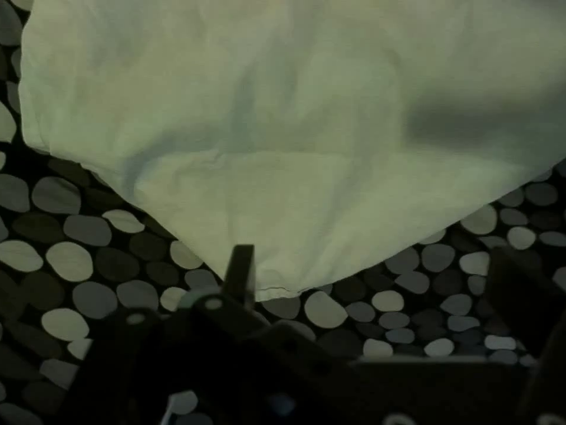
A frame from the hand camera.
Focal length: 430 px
distance from camera to point (380, 82)?
approx. 318 mm
Is distance camera to point (498, 241) smaller than 800 mm? Return a boolean.
true
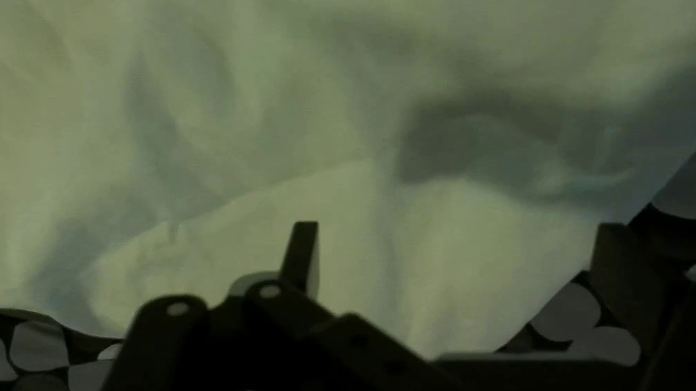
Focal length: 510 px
distance from camera to point (436, 171)?
approx. 205 mm
Is distance camera to point (138, 324) smaller than 190 mm? Return a boolean.
true
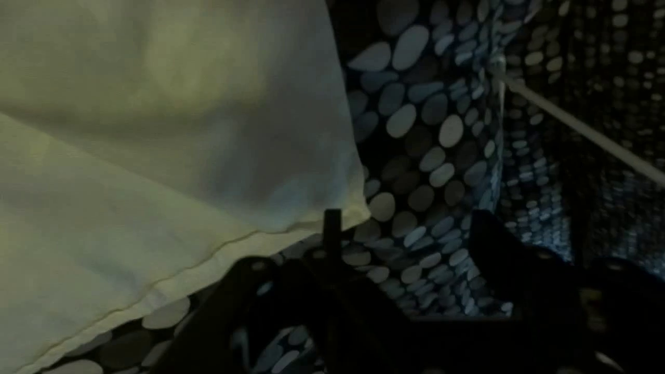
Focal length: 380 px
distance from camera to point (148, 135)?
approx. 149 mm
Is distance camera to point (174, 190) smaller than 110 mm? Return a boolean.
false
